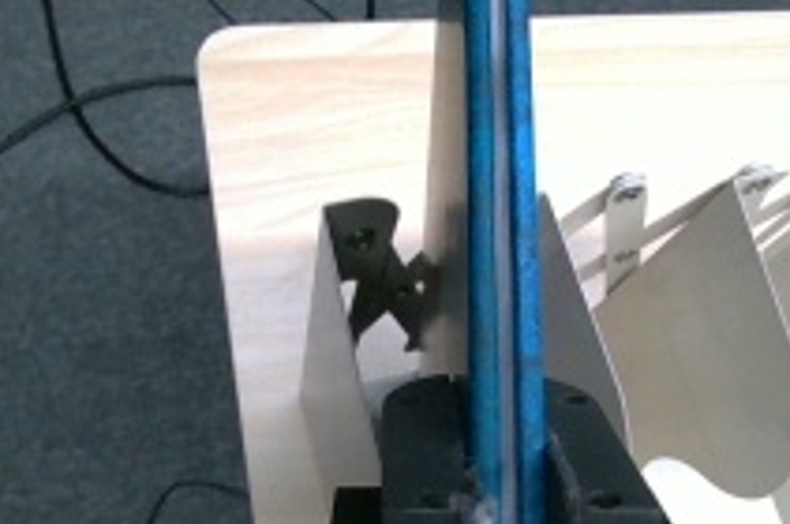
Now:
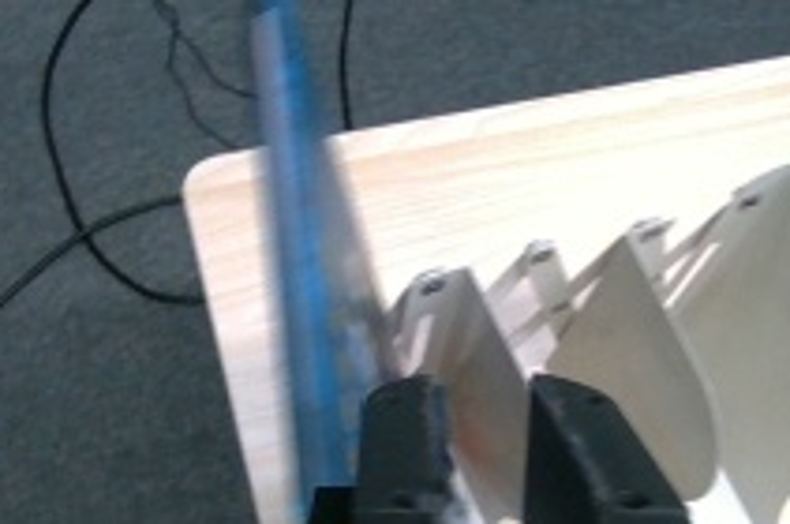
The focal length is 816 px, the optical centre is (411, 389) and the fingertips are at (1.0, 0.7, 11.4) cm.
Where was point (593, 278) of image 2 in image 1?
[671, 228]
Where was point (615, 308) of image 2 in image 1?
[689, 266]
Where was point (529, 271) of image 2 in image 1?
[608, 208]
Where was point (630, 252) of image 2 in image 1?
[732, 202]
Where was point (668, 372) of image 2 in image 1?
[737, 343]
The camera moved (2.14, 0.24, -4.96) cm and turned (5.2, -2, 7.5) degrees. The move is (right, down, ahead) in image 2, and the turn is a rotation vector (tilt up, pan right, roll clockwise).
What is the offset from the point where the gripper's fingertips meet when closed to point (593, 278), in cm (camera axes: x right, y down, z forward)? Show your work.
Same point in image 1: (671, 228)
Lens distortion: small
Corrected for the turn = (671, 228) rotated by (-5.2, 2, -7.5) degrees = (680, 268)
Parallax in x = 680 - 593 = 87 px
Pixels from centre = 680 - 411 = 269 px
Depth = (focal length * move right - pixels from centre * move ahead) / parallax = (816 * 2.14 - 269 * (-4.96)) / 87 = (1746.24 - (-1334.24)) / 87 = 3080.48 / 87 = 35.4 cm
Right of the camera = (x - centre x) * depth / focal length = (593 - 411) * 35.4 / 816 = 7.9 cm
Down from the camera = (y - centre y) * depth / focal length = (278 - 389) * 35.4 / 816 = -4.8 cm
From the fingertips = (right, down, depth) - fingertips = (7.9, -4.8, 35.4) - (1.0, 0.7, 11.4) = (6.9, -5.5, 24.0) cm
Between the fingers? no
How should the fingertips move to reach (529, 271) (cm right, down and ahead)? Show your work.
Same point in image 1: (608, 208)
Lens distortion: small
Corrected for the turn = (608, 208) rotated by (-5.2, 2, -7.5) degrees = (614, 257)
Parallax in x = 614 - 529 = 85 px
Pixels from centre = 614 - 411 = 203 px
Depth = (focal length * move right - pixels from centre * move ahead) / parallax = (816 * 2.14 - 203 * (-4.96)) / 85 = (1746.24 - (-1006.88)) / 85 = 2753.12 / 85 = 32.4 cm
Right of the camera = (x - centre x) * depth / focal length = (529 - 411) * 32.4 / 816 = 4.7 cm
Down from the camera = (y - centre y) * depth / focal length = (271 - 389) * 32.4 / 816 = -4.7 cm
From the fingertips = (right, down, depth) - fingertips = (4.7, -4.7, 32.4) - (1.0, 0.7, 11.4) = (3.7, -5.4, 21.0) cm
Between the fingers? no
